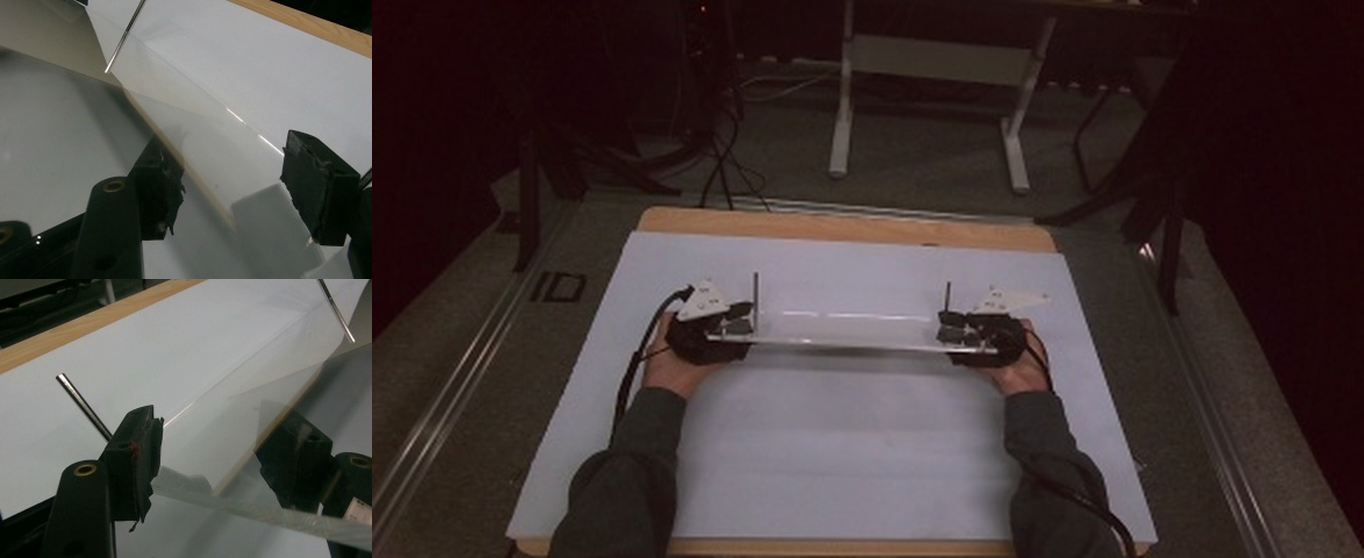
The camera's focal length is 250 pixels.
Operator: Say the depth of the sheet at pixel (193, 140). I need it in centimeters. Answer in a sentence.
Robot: In this image, the depth of the sheet at pixel (193, 140) is roughly 20.6cm.
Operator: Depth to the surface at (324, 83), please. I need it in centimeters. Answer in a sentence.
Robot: The z-distance from the camera to the surface at (324, 83) is 23.1cm.
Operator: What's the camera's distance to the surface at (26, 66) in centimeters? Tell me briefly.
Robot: From the lens, the surface at (26, 66) is about 32.7cm away.
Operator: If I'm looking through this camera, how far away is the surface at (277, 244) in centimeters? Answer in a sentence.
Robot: Along the camera's viewing axis, the surface at (277, 244) is 14.3cm out.
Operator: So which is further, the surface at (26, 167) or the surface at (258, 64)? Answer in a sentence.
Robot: Ranking the surface at (26, 167) and the surface at (258, 64) by depth, the farther comes out as the surface at (258, 64).
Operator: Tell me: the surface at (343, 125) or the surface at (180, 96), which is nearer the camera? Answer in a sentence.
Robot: Out of the surface at (343, 125) and the surface at (180, 96), closest to the camera is the surface at (343, 125).
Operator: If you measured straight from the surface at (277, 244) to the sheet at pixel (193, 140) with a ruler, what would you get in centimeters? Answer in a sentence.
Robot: As the crow flies, the surface at (277, 244) to the sheet at pixel (193, 140) is 9.9cm.
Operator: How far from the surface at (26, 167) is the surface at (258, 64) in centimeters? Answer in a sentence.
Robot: The distance separating the surface at (258, 64) and the surface at (26, 167) is roughly 23.6cm.
